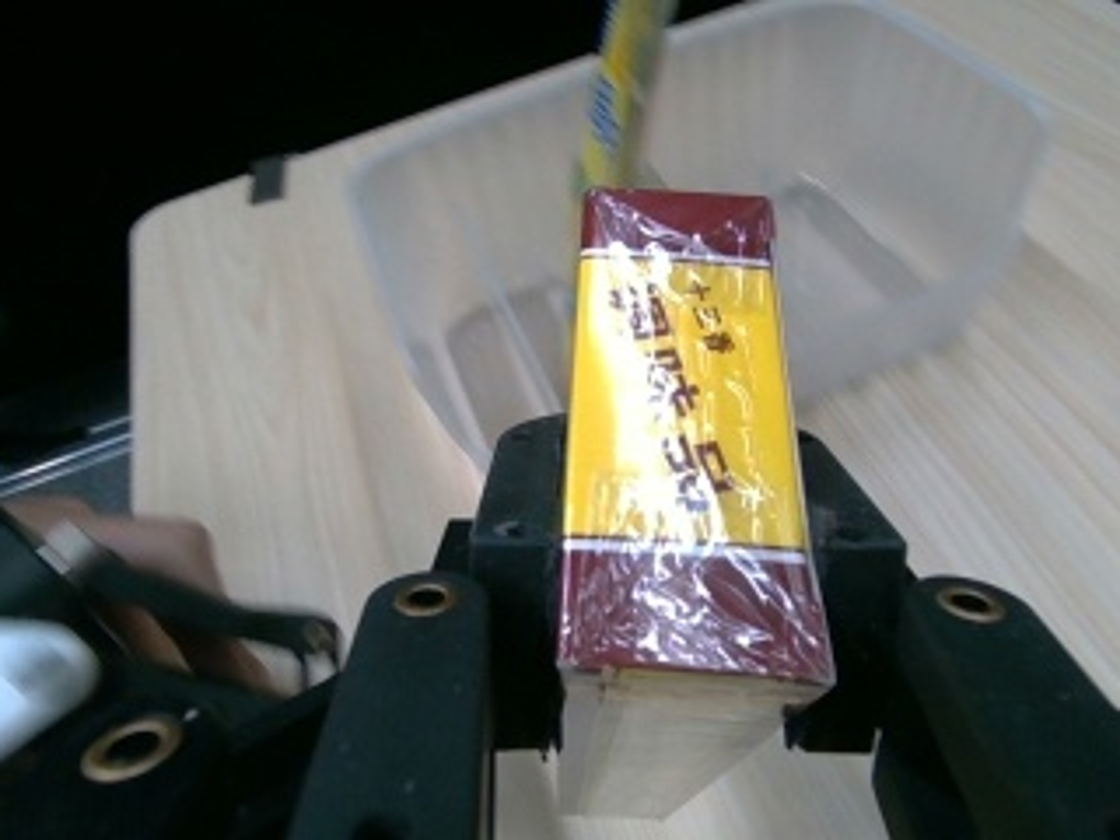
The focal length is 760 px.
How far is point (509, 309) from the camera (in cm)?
36.7
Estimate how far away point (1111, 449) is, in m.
0.280
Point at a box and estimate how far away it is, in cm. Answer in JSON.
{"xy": [820, 110], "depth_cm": 36.1}
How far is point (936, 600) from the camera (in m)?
0.072
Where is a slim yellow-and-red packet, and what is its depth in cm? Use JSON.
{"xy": [687, 572], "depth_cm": 7.0}
